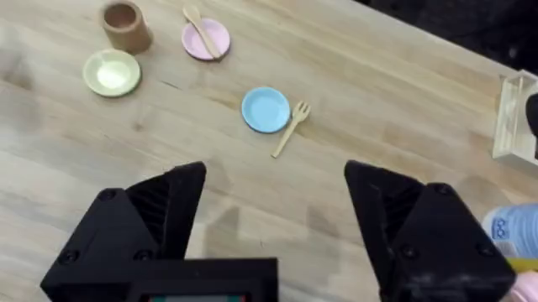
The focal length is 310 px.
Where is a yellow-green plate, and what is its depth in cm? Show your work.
Location: (112, 72)
Edges: (82, 72), (140, 72)
Size in pixels = 140 - 82 = 58 px
Actual size ≈ 8.3 cm
Depth = focal length * actual size / size in pixels = 310 * 8.3 / 58 = 44.4 cm
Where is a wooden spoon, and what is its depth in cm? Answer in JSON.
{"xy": [200, 29], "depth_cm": 51.9}
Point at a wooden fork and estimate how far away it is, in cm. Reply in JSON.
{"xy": [292, 128], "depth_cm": 49.9}
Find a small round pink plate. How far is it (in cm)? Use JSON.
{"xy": [216, 38], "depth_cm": 52.2}
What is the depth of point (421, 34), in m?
0.617
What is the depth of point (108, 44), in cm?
49.3
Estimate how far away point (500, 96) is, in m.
0.606
